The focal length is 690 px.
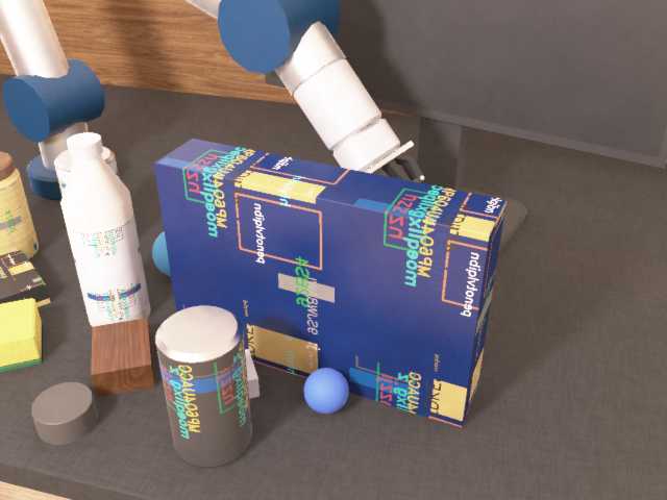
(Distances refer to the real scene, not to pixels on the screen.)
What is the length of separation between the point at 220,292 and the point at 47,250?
320 millimetres

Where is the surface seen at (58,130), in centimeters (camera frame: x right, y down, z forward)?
(-36.2, -15.7, 90.9)

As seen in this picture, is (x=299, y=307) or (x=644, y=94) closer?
(x=299, y=307)

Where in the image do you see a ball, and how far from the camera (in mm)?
(326, 391), 593 mm

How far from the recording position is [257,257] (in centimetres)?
60.0

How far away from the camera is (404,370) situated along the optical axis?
595 mm

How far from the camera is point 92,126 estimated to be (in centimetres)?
117.5

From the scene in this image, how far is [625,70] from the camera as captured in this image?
701 millimetres

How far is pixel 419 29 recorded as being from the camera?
0.80 meters

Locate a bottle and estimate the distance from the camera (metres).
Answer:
[103,236], 0.651 metres

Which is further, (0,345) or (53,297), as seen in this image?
(53,297)

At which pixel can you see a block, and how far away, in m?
[122, 357], 0.637 m

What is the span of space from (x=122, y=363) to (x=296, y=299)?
17.4 cm

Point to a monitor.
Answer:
(514, 76)

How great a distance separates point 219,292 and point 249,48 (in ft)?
0.80

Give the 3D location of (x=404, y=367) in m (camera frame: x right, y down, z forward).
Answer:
(0.061, 0.101, 0.593)

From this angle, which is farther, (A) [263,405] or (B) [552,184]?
(B) [552,184]

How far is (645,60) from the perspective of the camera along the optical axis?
0.69 meters

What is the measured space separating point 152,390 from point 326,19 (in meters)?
0.40

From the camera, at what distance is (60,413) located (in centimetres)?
58.2

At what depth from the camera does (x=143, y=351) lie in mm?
645
